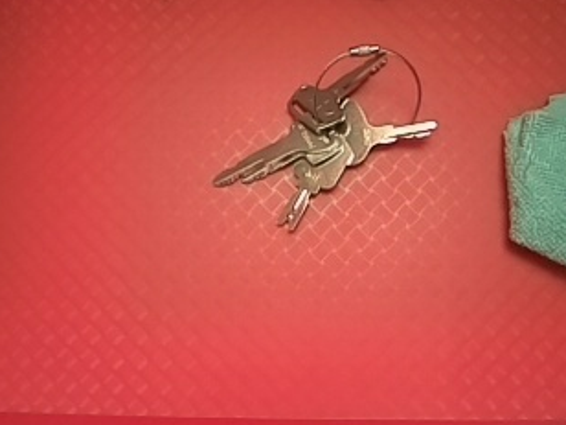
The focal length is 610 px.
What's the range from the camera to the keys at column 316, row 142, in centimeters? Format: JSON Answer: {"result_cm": 30.4}
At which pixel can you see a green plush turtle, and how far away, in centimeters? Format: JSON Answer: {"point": null, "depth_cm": null}
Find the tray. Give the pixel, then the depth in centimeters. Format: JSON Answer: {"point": [271, 398], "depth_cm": 28.5}
